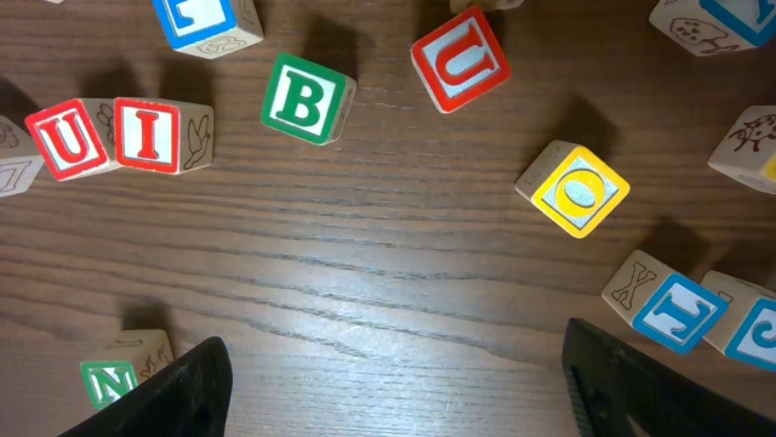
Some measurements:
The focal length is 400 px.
Tap the red-framed cube near (x=163, y=126) on its left side, camera view. Does the red-framed cube near (x=163, y=126) end up farther or closer, relative to the yellow-faced cube near (x=570, y=183)?
=> closer
From the camera's view, which side of the red-framed cube near (x=163, y=126) faces away from the yellow-faced cube near (x=570, y=183), right or left, so a sideways reach there won't hit the yellow-faced cube near (x=570, y=183)?
=> left
